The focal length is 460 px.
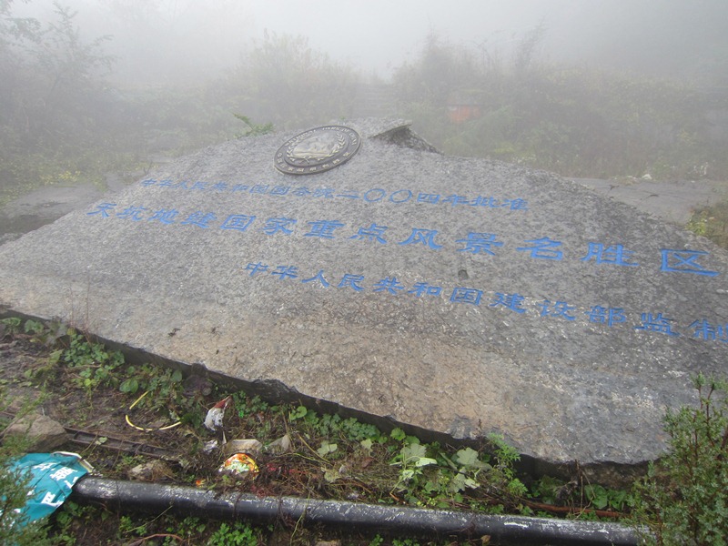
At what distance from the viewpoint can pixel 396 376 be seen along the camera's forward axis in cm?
220

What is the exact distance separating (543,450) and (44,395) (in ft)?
7.25

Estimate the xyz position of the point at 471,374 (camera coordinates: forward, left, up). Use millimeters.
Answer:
(2143, -505, -475)

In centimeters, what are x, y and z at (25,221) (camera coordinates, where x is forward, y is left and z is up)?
(509, 377, 57)

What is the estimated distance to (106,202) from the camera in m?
3.87

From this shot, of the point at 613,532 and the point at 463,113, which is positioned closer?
the point at 613,532

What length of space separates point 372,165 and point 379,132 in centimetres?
41

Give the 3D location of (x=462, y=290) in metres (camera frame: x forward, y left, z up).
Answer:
(2.48, -0.53, -0.10)

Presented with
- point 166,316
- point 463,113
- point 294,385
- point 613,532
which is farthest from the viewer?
point 463,113

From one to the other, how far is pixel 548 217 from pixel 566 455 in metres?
1.39

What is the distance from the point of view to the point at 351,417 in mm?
2170

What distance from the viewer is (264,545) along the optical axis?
171 centimetres

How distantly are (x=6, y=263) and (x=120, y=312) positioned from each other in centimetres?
129

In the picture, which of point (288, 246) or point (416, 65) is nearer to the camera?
point (288, 246)

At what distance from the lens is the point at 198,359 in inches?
97.7

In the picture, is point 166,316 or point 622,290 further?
point 166,316

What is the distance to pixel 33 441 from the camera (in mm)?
1774

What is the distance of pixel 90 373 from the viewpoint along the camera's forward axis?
8.77ft

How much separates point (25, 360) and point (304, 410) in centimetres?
185

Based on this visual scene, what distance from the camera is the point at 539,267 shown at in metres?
2.48

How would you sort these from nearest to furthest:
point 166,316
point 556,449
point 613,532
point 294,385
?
1. point 613,532
2. point 556,449
3. point 294,385
4. point 166,316

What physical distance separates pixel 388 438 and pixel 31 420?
1540 mm

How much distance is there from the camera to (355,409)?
83.7 inches
